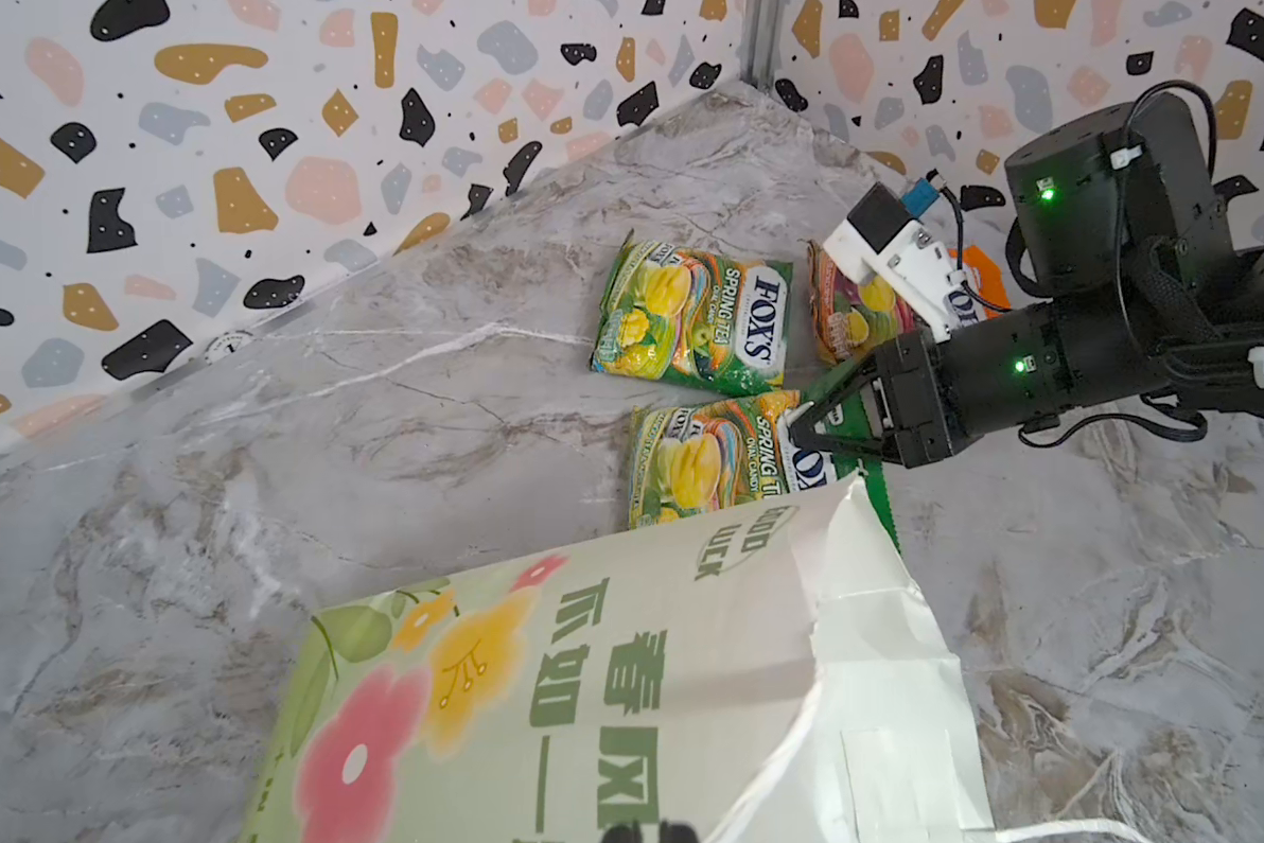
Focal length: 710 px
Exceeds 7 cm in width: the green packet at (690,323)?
yes
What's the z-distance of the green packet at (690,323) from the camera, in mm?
530 mm
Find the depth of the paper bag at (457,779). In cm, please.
18.9 cm
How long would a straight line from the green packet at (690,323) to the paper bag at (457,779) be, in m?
0.392 m
